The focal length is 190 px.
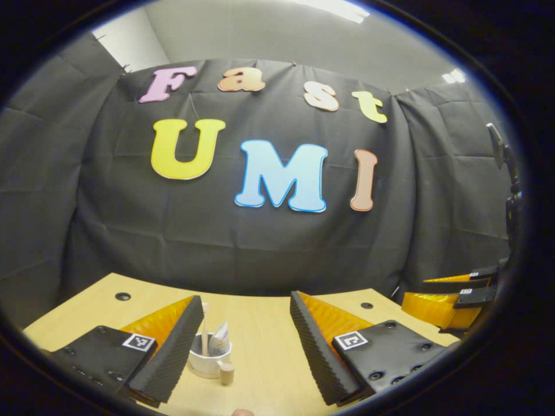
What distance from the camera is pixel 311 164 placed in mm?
858

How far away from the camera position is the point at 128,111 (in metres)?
0.673

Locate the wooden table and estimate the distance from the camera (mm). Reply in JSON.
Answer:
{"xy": [261, 326], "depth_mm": 466}

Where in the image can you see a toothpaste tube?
[222, 335]

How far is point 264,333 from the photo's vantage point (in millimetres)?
425

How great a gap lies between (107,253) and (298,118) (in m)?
1.317

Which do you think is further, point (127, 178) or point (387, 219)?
point (387, 219)

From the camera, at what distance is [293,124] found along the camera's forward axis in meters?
0.862

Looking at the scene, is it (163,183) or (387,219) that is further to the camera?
(387,219)

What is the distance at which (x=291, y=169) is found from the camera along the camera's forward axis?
84.8 centimetres

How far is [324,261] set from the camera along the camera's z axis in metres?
0.879

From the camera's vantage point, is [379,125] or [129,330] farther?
[379,125]

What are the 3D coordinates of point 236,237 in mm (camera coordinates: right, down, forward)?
(-185, 154, 811)

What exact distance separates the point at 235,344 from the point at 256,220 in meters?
0.587

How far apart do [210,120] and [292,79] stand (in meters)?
0.584

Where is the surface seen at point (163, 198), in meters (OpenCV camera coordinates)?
(-0.525, -0.054, 0.743)

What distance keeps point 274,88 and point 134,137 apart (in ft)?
2.745

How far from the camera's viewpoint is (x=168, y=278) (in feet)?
2.419

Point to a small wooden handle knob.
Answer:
(226, 372)

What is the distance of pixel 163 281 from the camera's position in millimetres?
730
